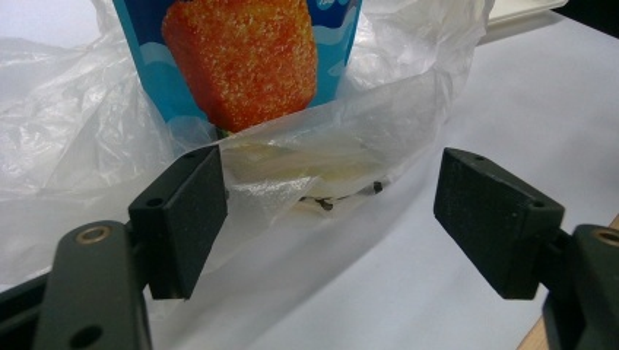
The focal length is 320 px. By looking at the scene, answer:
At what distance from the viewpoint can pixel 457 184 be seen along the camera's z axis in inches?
3.83

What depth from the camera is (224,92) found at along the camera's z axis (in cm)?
16.6

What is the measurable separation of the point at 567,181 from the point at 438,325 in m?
0.175

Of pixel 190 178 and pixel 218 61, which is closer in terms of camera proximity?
pixel 190 178

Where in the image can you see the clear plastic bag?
(409,94)

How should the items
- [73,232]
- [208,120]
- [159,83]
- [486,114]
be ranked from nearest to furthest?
[73,232], [159,83], [208,120], [486,114]

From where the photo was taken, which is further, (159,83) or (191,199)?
(159,83)

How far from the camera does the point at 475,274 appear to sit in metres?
0.183

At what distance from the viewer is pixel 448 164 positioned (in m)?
0.101

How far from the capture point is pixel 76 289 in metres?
0.053

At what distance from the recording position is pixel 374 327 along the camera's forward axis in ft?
0.518

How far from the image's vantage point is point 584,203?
9.17 inches

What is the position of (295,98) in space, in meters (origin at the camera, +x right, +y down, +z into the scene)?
(-0.008, -0.047, 0.194)

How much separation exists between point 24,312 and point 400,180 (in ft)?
0.665

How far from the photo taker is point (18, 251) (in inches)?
6.35

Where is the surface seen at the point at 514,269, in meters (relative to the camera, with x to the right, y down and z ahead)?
(0.051, 0.023, 0.078)

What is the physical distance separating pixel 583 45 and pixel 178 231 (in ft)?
1.804

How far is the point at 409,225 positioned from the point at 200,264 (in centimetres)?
14.7
